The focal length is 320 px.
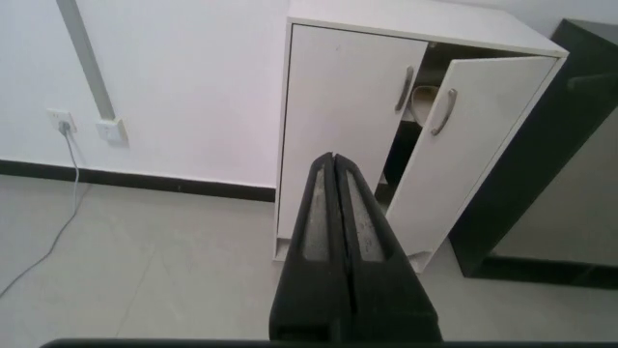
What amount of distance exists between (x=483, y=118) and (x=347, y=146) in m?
0.274

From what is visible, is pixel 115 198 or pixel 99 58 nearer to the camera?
pixel 99 58

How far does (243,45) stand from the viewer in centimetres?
79.5

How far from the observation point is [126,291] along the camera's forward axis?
895mm

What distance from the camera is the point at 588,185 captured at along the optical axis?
0.748 meters

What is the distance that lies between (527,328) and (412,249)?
444mm

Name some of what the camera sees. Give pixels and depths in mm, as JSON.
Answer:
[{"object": "slipper", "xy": [421, 95], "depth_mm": 734}]

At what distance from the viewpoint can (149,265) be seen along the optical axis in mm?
955

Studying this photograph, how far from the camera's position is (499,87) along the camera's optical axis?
0.580 m

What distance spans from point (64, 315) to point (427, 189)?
3.293ft

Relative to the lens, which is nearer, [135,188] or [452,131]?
[452,131]

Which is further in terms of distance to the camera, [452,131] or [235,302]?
[235,302]

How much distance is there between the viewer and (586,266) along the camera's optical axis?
1014 millimetres

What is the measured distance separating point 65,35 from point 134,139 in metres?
0.324

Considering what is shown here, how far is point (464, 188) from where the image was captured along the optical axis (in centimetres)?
75.5

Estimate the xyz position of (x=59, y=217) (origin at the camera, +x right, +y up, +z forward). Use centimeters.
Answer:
(-81.9, -13.3, 103.8)

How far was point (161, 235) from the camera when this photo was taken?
1030 mm

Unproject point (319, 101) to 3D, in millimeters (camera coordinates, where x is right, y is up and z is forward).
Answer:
(21, 144, 594)
